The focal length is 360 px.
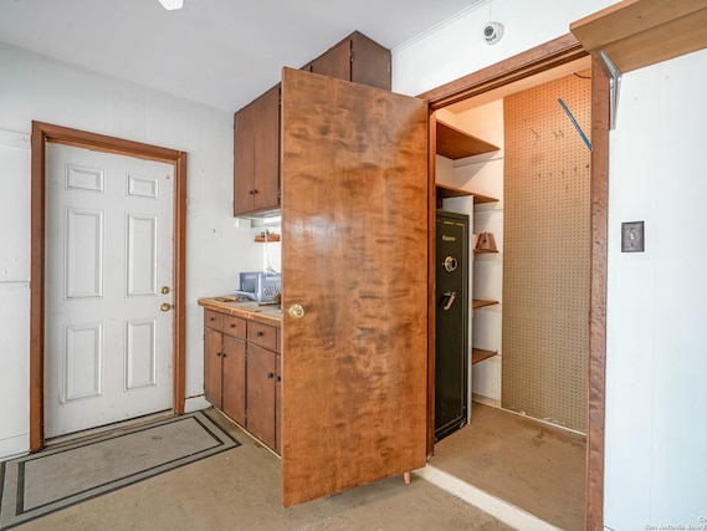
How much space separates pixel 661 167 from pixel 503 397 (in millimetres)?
2129

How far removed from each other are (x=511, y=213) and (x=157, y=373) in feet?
10.1

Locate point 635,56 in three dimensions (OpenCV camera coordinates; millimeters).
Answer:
(959, -710, 1220)

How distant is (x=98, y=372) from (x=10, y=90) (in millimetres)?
1913

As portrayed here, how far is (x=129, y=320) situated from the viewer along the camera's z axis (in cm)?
272

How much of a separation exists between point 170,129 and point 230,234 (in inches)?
36.9

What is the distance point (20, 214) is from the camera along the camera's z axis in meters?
2.24

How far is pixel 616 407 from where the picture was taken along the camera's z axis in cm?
137

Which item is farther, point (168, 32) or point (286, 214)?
point (168, 32)

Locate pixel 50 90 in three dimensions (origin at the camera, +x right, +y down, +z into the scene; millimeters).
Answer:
(-1981, -1144, 2337)

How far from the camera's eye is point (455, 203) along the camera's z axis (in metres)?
2.66

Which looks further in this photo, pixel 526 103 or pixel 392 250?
pixel 526 103

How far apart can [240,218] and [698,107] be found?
2967mm

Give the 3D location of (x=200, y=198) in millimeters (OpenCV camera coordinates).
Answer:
(-1281, -562, 3000)

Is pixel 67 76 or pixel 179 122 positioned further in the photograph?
pixel 179 122

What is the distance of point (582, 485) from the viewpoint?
1.89 metres

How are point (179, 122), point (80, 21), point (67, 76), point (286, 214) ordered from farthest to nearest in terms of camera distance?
point (179, 122)
point (67, 76)
point (80, 21)
point (286, 214)

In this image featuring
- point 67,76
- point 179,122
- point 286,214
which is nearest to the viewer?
point 286,214

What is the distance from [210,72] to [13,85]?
1170 millimetres

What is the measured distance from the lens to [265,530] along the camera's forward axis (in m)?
1.66

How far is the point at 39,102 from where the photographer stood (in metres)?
2.30

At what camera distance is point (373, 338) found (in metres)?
1.85

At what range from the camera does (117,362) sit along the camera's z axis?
8.74 ft
